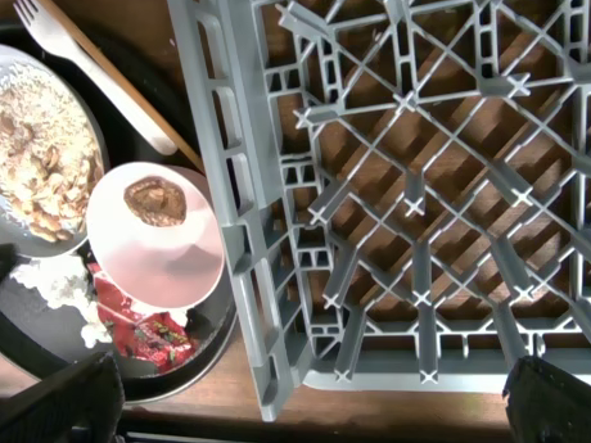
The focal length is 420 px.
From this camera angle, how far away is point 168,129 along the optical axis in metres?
0.331

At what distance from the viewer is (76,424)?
0.081 meters

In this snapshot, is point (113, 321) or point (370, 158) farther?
point (113, 321)

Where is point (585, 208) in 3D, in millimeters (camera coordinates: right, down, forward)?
(194, -9, 268)

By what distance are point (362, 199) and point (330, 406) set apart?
20.5 centimetres

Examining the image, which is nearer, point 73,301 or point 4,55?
point 4,55

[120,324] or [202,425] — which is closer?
[120,324]

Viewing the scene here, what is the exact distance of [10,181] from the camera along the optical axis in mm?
388

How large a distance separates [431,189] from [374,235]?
5.5cm

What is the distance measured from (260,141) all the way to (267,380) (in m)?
0.163

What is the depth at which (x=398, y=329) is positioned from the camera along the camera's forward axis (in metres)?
0.326

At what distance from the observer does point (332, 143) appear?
0.998 feet

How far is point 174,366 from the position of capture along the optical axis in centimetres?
40.4

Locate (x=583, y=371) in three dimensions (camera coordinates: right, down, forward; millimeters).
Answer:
(206, 107, 284)

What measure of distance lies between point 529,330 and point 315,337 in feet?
0.538

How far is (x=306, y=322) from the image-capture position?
0.342 m

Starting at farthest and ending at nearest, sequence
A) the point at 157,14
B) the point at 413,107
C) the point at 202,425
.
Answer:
the point at 202,425 → the point at 157,14 → the point at 413,107

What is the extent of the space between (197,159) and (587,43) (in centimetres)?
27.7

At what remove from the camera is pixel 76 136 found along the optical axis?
1.174 ft

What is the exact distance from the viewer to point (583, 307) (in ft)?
0.900

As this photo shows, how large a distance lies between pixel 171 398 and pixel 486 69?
417 mm

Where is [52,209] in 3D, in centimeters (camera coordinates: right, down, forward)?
(-22.5, -1.1, 39.5)

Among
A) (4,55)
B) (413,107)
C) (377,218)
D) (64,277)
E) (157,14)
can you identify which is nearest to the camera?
(413,107)
